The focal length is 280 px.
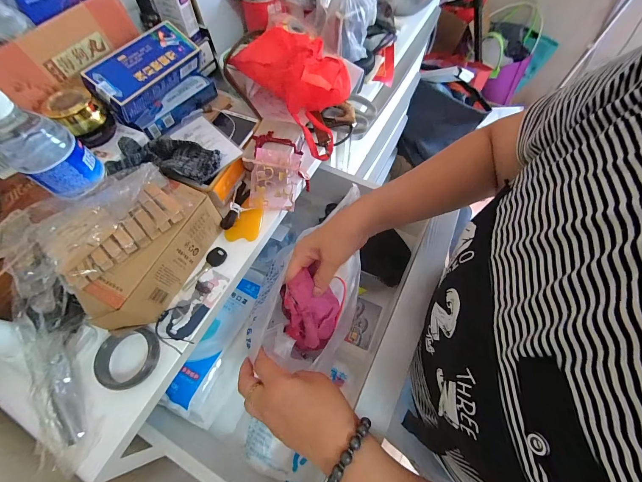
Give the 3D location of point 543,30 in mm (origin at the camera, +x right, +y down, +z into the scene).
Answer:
(1076, -1016, 1355)

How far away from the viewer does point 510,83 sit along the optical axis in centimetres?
144.2

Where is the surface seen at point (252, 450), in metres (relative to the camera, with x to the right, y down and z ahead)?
(-0.098, 0.300, 0.403)

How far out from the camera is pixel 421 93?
1.046 metres

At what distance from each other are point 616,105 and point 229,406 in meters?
0.560

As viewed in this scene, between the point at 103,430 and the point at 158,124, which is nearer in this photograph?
the point at 103,430

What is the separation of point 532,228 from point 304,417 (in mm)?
253

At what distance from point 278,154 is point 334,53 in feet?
0.915

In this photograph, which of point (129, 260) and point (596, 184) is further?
point (129, 260)

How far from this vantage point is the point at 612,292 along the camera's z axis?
0.168m

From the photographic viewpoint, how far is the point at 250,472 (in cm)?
42.2

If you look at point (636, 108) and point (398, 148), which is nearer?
point (636, 108)

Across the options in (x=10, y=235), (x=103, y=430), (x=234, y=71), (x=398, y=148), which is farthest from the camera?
(x=398, y=148)

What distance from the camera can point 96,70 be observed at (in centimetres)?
36.7

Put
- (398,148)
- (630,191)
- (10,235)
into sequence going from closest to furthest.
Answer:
(630,191), (10,235), (398,148)

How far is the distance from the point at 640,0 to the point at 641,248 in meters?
1.692

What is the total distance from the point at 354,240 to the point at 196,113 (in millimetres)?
336

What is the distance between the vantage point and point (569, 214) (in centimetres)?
20.6

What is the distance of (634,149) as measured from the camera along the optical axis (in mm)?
183

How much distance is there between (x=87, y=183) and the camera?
1.041 feet

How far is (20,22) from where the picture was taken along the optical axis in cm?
32.3

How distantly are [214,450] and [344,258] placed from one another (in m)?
0.367

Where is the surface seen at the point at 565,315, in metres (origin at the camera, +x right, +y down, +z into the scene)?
(0.162, 0.049, 0.187)
